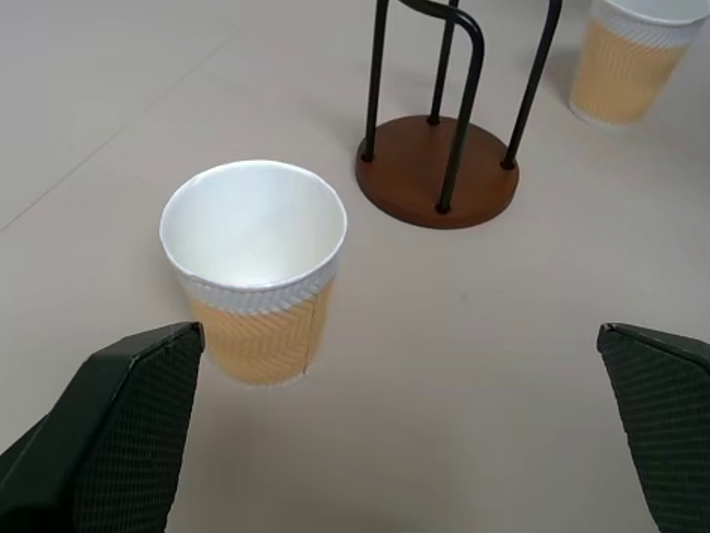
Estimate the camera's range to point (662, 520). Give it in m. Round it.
0.09 metres, roughly.

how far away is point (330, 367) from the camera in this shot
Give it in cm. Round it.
I'd say 30 centimetres.

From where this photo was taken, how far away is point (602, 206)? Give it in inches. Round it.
I'd estimate 15 inches.

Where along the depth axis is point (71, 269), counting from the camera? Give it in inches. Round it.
About 13 inches.

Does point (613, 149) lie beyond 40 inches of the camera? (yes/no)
no

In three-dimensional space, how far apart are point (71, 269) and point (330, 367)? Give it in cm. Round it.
Around 16 centimetres.

